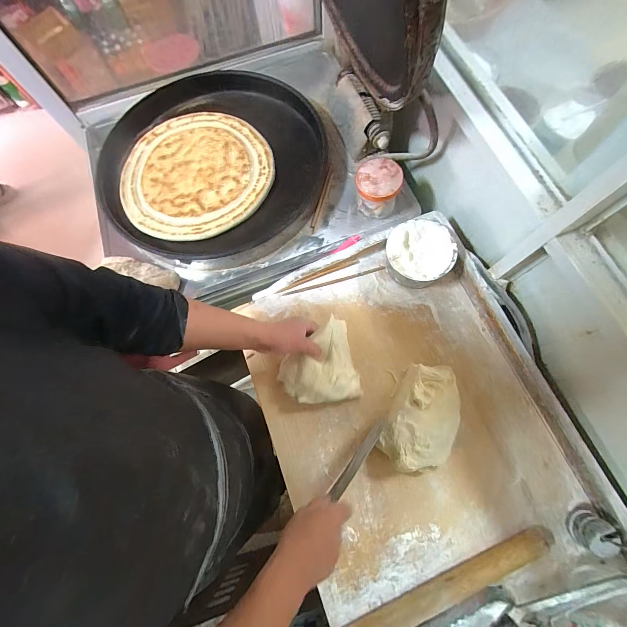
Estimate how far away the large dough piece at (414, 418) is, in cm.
52.5
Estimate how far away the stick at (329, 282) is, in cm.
65.5
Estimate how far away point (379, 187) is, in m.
0.612
